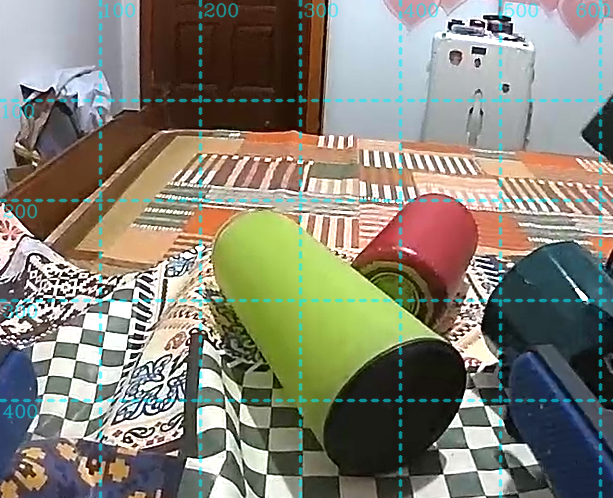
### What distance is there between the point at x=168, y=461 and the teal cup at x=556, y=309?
187mm

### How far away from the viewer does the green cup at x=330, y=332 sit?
225mm

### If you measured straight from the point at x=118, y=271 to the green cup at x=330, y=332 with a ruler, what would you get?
602mm

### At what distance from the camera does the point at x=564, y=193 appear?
1170mm

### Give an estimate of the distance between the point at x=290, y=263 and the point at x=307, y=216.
710mm

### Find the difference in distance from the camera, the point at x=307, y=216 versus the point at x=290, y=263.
707mm

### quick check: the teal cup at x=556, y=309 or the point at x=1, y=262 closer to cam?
the teal cup at x=556, y=309

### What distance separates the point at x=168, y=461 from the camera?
196mm

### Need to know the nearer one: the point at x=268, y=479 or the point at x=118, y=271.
the point at x=268, y=479

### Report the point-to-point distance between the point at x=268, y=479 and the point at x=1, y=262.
512mm

